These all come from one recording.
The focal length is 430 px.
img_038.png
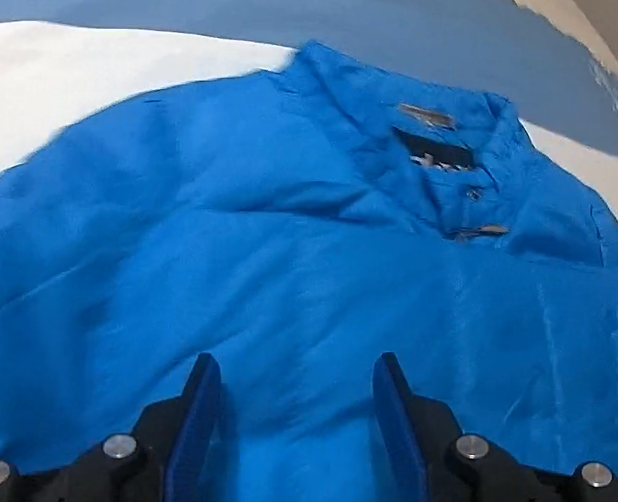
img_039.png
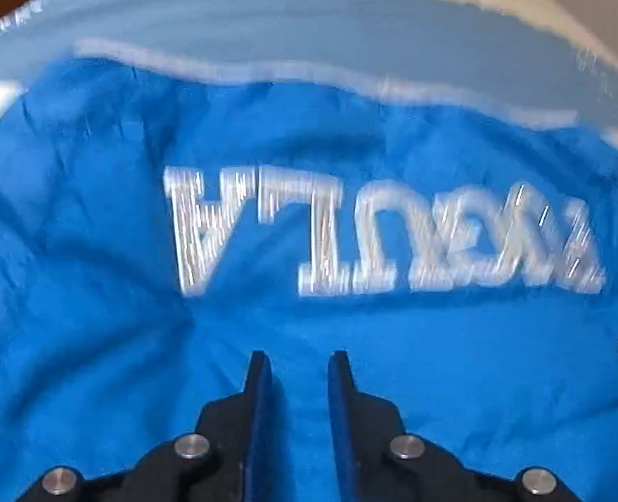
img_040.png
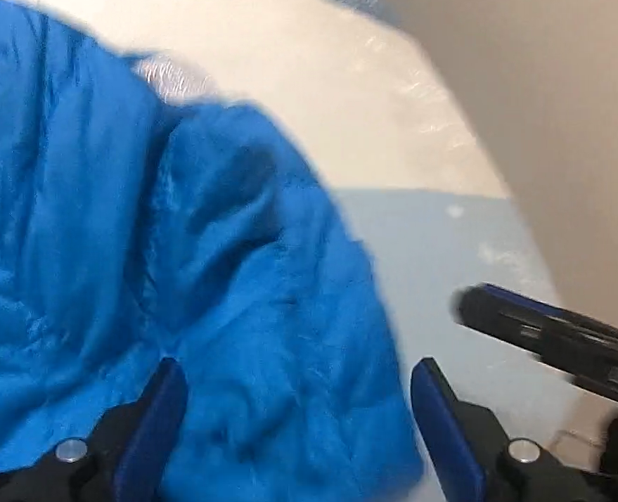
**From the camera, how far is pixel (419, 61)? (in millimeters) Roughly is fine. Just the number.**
673

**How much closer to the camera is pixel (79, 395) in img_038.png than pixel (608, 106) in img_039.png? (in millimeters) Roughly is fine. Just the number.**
318

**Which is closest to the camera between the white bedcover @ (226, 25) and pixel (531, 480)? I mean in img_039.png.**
pixel (531, 480)

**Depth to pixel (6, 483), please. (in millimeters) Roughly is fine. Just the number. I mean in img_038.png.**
59

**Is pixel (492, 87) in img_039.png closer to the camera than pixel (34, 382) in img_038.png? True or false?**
false

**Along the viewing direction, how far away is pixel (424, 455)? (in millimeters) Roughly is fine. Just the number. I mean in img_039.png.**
76

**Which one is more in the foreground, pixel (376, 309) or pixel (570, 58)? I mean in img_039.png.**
pixel (376, 309)

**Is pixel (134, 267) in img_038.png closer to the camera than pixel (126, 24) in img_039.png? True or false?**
true

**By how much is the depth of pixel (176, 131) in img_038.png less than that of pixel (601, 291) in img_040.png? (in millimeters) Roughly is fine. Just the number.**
394

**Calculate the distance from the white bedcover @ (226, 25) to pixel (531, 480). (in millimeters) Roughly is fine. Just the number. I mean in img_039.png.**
402

